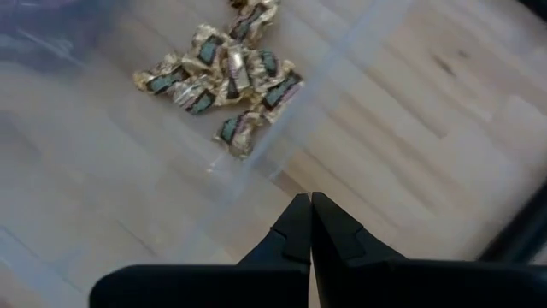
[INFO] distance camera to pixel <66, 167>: 0.265 m.
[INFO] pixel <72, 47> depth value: 0.265 m.
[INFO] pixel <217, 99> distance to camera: 0.255 m.
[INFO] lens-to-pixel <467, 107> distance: 0.246 m.
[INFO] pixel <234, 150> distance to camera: 0.256 m.
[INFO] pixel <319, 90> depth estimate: 0.253 m.
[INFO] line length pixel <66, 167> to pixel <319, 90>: 0.252 m.
